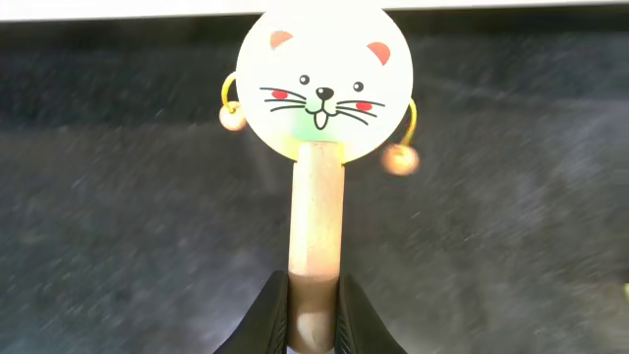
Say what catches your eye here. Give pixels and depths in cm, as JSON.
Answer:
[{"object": "cat-face rattle drum", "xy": [316, 84], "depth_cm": 9.2}]

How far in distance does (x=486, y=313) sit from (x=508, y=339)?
22 millimetres

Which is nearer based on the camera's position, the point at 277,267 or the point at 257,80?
the point at 257,80

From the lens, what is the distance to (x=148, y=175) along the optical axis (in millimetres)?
247

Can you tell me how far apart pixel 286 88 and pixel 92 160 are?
229mm

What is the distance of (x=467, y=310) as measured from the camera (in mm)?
226

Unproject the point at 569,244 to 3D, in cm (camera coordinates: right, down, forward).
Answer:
(19.1, 4.8, 23.8)

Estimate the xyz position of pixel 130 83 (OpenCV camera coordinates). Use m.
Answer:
(-0.153, -0.081, 0.264)

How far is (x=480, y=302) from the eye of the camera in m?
0.23

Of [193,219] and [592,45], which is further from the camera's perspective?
[592,45]

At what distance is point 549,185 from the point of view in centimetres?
24.9

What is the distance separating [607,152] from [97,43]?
1.411 feet

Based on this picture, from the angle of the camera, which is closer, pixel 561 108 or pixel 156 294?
pixel 156 294

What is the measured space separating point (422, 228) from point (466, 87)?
127 mm

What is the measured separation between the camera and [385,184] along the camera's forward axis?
0.817 ft

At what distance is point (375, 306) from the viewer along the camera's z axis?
227 mm

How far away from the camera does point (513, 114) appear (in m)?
0.26

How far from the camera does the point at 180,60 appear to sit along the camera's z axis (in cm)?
26.8
